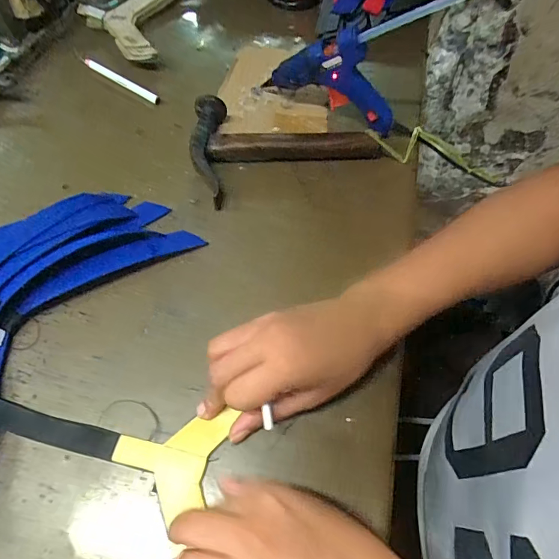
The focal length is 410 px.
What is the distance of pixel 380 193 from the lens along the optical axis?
412 mm

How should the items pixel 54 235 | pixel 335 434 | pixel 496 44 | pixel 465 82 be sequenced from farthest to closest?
pixel 465 82 → pixel 496 44 → pixel 54 235 → pixel 335 434

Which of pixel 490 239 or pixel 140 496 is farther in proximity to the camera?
pixel 490 239

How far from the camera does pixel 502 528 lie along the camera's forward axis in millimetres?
226

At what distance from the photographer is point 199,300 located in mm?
339

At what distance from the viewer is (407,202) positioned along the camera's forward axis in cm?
41.0

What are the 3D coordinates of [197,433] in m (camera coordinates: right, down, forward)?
(-0.057, 0.106, 0.286)

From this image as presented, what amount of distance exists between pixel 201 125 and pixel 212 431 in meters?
0.282

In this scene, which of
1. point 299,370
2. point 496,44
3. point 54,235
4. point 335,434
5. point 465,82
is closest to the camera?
point 299,370

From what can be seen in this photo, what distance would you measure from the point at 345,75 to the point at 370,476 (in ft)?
1.146

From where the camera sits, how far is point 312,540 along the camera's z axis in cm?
19.6

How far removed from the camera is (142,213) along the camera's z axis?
376 millimetres

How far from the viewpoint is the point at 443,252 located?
30.1 centimetres

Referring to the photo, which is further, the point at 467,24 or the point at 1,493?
the point at 467,24

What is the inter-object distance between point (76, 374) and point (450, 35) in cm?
52.5

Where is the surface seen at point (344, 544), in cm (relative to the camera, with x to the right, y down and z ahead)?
(3.1, 12.7, 19.8)

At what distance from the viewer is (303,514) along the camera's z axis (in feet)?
0.667

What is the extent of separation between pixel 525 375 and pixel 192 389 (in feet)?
0.712

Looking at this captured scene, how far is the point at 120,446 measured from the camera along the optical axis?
10.96 inches

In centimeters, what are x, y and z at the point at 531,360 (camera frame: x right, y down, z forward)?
(14.4, 4.6, 23.7)

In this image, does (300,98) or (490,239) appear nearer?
(490,239)

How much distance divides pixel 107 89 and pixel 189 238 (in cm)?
24.6

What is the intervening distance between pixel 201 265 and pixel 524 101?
0.385 metres
